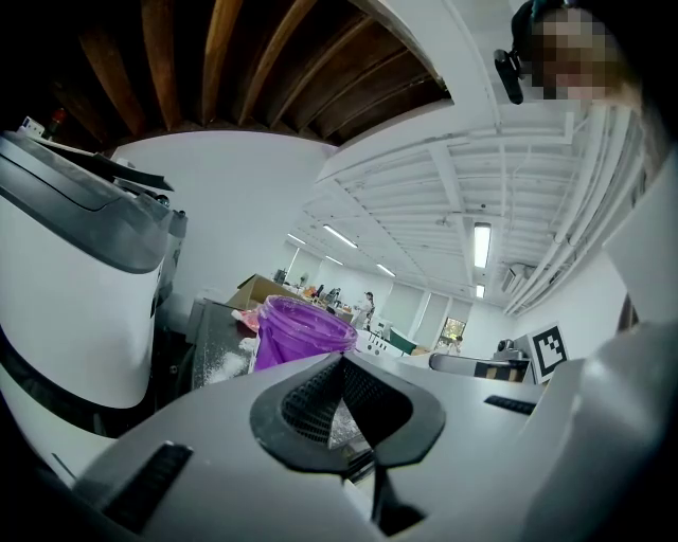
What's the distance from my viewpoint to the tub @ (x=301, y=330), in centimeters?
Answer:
18.4 cm.
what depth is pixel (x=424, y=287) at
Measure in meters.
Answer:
5.019 m.
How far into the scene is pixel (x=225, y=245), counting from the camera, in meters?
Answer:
1.185 m.
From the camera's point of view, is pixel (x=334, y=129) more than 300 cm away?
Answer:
No.
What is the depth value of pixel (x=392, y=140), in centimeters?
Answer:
111.6 cm.
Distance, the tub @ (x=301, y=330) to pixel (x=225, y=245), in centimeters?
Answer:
140.0 cm.
